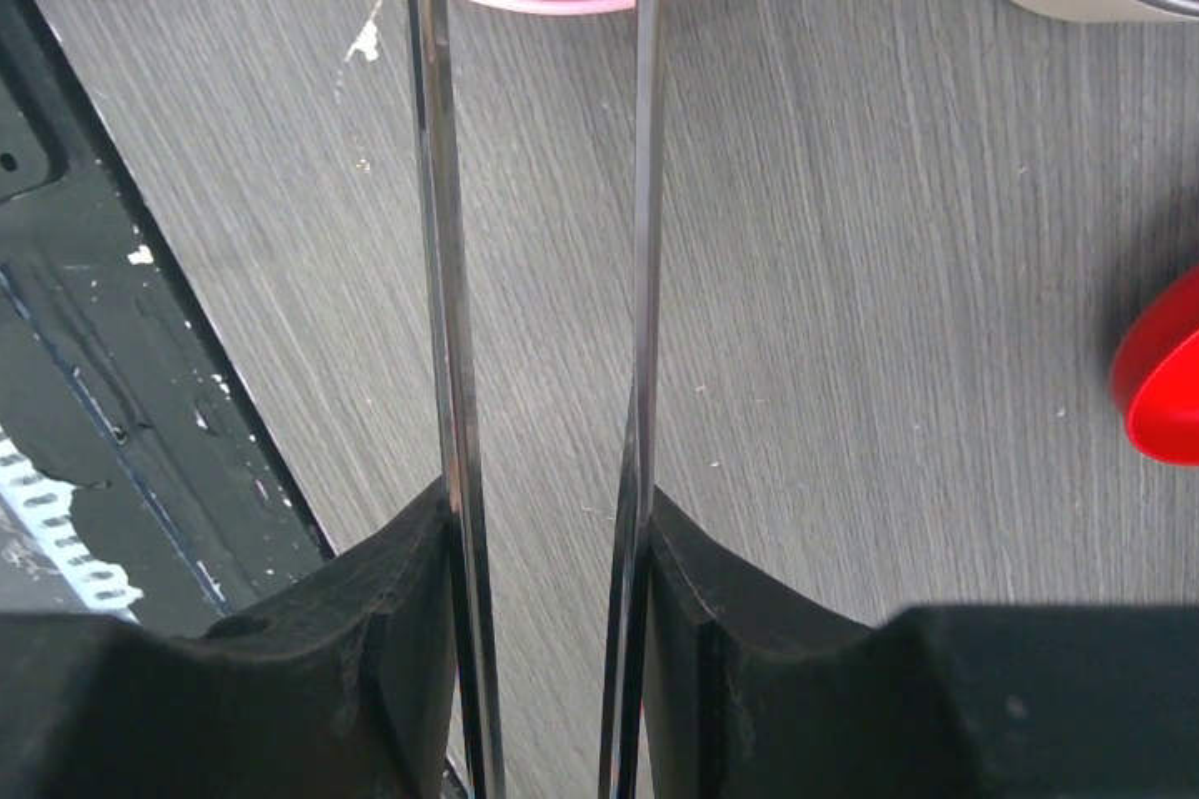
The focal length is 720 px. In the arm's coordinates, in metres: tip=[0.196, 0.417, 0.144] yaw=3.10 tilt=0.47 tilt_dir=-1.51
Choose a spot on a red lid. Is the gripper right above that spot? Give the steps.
Red lid: pixel (1189, 420)
Where the gripper would land: (569, 320)
Error right in the image: about 0.228 m
Error up in the image: about -0.030 m
Image right, in the arm's axes = (cos(yaw), sin(yaw)) = (cos(3.10), sin(3.10)) = (-0.999, 0.042)
Image up, in the arm's axes = (-sin(yaw), cos(yaw)) = (-0.042, -0.999)
Move = error right * image right + error up * image up = 0.228 * (-0.999, 0.042) + (-0.030) * (-0.042, -0.999) = (-0.227, 0.040) m
Goal = tip + move = (0.196, 0.417) + (-0.227, 0.040) = (-0.031, 0.457) m
Distance to move = sqrt((-0.227)^2 + 0.040^2) = 0.230 m
Lined up (within 0.02 m)? 0.230 >= 0.02, so no
